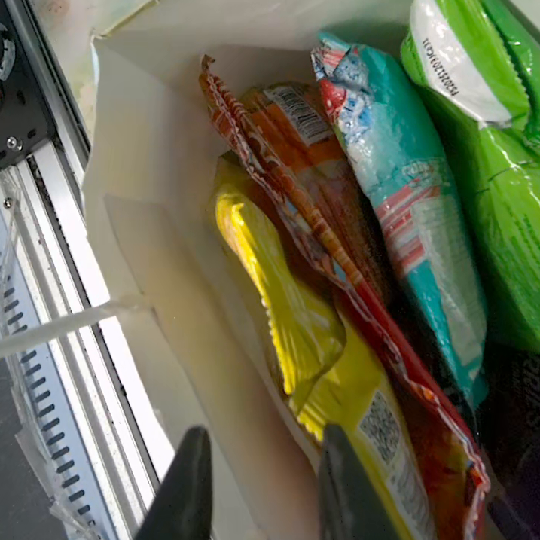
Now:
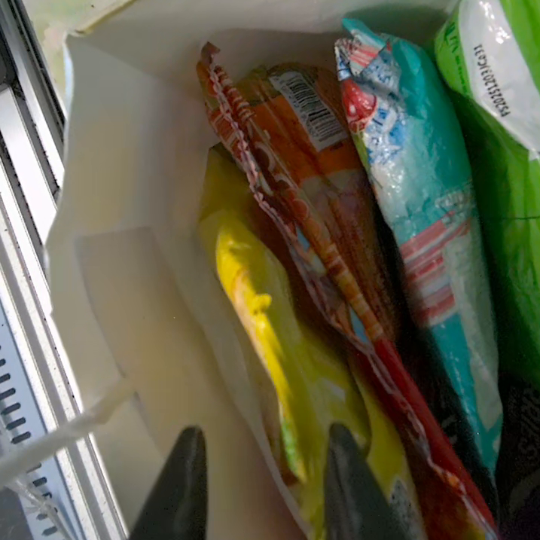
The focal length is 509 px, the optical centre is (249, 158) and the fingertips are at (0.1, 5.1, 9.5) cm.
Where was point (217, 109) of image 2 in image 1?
[217, 111]
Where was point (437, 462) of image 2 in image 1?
[412, 379]
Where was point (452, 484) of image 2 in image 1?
[427, 398]
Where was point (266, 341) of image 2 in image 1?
[257, 277]
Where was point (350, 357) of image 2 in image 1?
[334, 296]
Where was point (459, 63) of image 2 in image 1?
[416, 59]
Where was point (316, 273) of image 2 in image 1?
[302, 231]
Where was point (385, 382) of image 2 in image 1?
[363, 313]
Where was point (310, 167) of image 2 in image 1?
[302, 160]
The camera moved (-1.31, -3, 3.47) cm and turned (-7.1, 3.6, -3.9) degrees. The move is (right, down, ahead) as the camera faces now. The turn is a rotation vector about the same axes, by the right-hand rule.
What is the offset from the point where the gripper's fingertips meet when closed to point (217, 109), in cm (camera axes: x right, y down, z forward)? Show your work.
In image 1: (217, 111)
Lens distortion: small
Without the rotation = (217, 111) rotated by (7.1, -3.6, 3.9) degrees = (189, 43)
Parallax in y = 43 - 109 = -66 px
Pixels from centre = 43 - 158 = -115 px
Depth = (focal length · move down - pixels from centre · move ahead) / parallax = (509 · (-3) - (-115) · 3.47) / (-66) = (-1527 - (-399.05)) / (-66) = -1127.95 / (-66) = 17.1 cm
Right of the camera = (x - centre x) · depth / focal length = (217 - 249) · 17.1 / 509 = -1.1 cm
Down from the camera = (y - centre y) · depth / focal length = (109 - 158) · 17.1 / 509 = -1.6 cm
Offset = (right, down, depth) - fingertips = (-1.1, -1.6, 17.1) - (0.1, 5.1, 9.5) = (-1.2, -6.7, 7.6) cm
If I closed now, would that point be between the fingertips? no
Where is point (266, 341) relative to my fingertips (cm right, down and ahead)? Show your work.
In image 1: (257, 277)
Lens distortion: small
Without the rotation = (257, 277) rotated by (7.1, -3.6, 3.9) degrees = (219, 211)
Parallax in y = 211 - 341 = -130 px
Pixels from centre = 211 - 158 = 53 px
Depth = (focal length · move down - pixels from centre · move ahead) / parallax = (509 · (-3) - 53 · 3.47) / (-130) = (-1527 - 183.91) / (-130) = -1710.91 / (-130) = 13.2 cm
Right of the camera ≈ 0.4 cm
Down from the camera ≈ 4.4 cm
Offset = (right, down, depth) - fingertips = (0.4, 4.4, 13.2) - (0.1, 5.1, 9.5) = (0.3, -0.7, 3.7) cm
If I closed now, would that point be between the fingertips? no
